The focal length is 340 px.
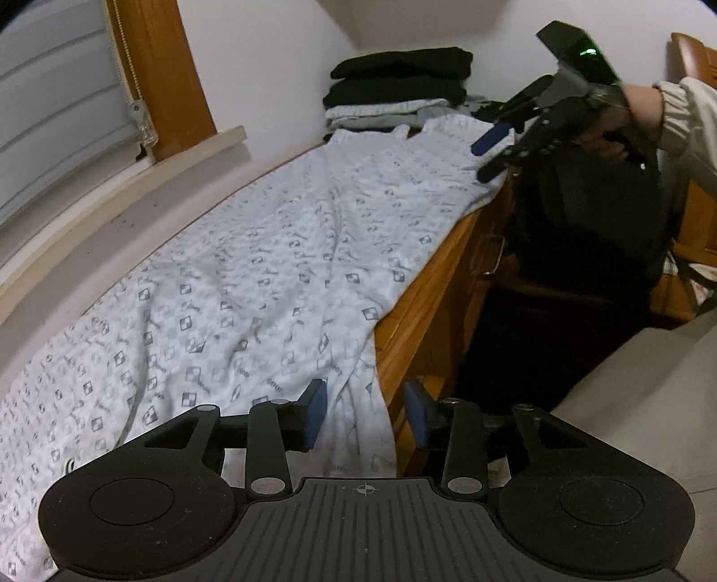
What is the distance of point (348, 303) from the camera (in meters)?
0.222

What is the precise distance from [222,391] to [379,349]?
0.315ft

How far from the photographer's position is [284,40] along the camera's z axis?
0.550m

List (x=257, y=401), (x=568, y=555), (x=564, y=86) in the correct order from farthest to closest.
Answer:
(x=564, y=86) → (x=257, y=401) → (x=568, y=555)

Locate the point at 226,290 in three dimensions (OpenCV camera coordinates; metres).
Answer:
(-0.115, -0.013, 0.258)

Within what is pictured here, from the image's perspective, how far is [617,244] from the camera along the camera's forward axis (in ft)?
1.704

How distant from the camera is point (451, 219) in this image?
0.955 feet

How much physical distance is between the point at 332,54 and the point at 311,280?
2.552 ft

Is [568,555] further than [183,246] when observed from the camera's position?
No

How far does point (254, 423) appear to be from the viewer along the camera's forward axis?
3.37 inches

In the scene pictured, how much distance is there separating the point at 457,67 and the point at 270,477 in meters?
0.818

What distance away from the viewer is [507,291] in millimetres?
644

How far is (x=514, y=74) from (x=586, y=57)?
26.16 inches

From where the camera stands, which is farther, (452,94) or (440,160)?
(452,94)

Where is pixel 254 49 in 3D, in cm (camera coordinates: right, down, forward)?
(-22.5, -51.1, 49.3)

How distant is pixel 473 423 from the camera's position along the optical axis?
0.085 meters

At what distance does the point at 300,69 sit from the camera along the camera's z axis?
2.014ft

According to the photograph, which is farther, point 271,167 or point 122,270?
point 271,167

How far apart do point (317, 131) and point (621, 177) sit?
696 millimetres

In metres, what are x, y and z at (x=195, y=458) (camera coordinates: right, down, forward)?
(-0.040, 0.036, 0.065)

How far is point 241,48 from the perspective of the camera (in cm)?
46.8

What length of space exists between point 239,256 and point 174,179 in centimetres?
27.0

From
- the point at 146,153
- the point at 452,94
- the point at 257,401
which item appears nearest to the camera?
the point at 257,401
